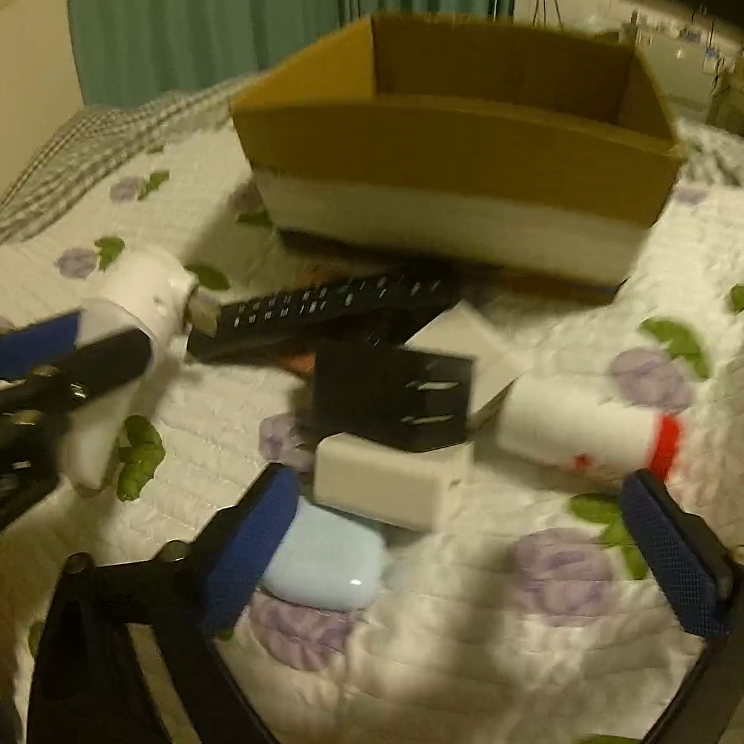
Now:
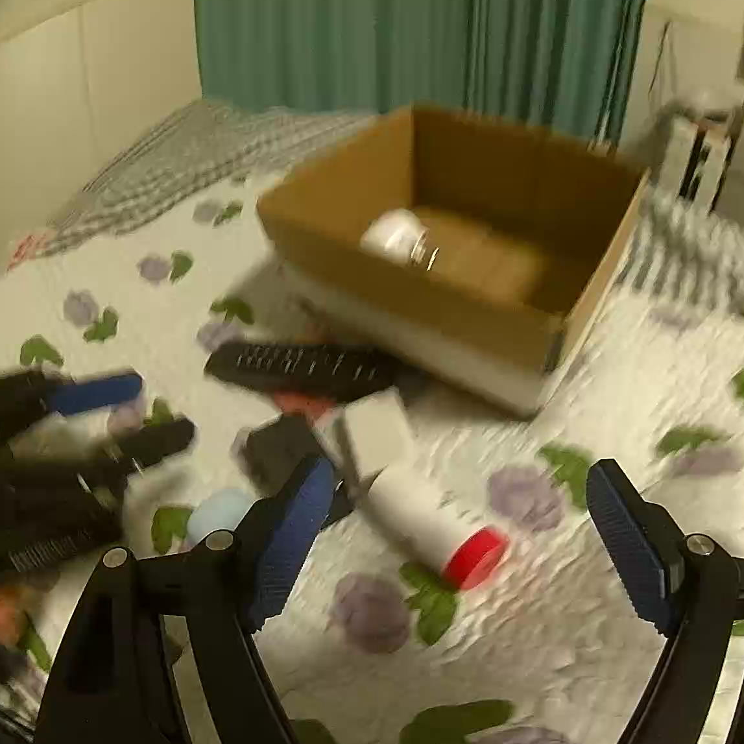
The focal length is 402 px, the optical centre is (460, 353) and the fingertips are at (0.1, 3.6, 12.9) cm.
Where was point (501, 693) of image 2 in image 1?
out of view
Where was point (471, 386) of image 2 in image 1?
[552, 271]
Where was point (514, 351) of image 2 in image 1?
[619, 202]
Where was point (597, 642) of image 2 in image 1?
out of view
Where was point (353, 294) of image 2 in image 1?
[379, 185]
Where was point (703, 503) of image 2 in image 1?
out of view
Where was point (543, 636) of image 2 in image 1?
out of view
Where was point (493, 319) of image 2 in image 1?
[594, 160]
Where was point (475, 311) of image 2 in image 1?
[568, 154]
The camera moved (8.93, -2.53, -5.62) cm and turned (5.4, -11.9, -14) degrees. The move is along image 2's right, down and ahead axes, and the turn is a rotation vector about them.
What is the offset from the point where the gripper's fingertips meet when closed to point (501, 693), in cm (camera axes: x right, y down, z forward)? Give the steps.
In image 1: out of view, so can't triangulate
Depth by eye ≈ 11.2 cm
Right of the camera ≈ 1.6 cm
Down from the camera ≈ 13.0 cm
From the fingertips = (right, down, depth) − fingertips = (1.6, 13.0, 11.2) − (0.1, 3.6, 12.9) = (1.5, 9.4, -1.7) cm
Between the fingers? no
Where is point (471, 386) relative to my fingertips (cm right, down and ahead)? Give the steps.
In image 1: (552, 271)
Lens distortion: small
Without the rotation = (552, 271) rotated by (-5.4, 11.9, 14) degrees = (657, 342)
Disparity in x = 657 − 471 = 186 px
Pixels from centre = 657 − 460 = 197 px
Depth = (focal length × move right − pixels from centre × move ahead) / disparity = (402 × 8.93 − 197 × (-5.62)) / 186 = (3589.86 − (-1107.14)) / 186 = 4697 / 186 = 25.3 cm
Right of the camera = (x − centre x) × depth / focal length = (471 − 460) × 25.3 / 402 = 0.7 cm
Down from the camera = (y − centre y) × depth / focal length = (386 − 353) × 25.3 / 402 = 2.1 cm
From the fingertips = (right, down, depth) − fingertips = (0.7, 2.1, 25.3) − (0.1, 3.6, 12.9) = (0.6, -1.5, 12.4) cm
Between the fingers? no
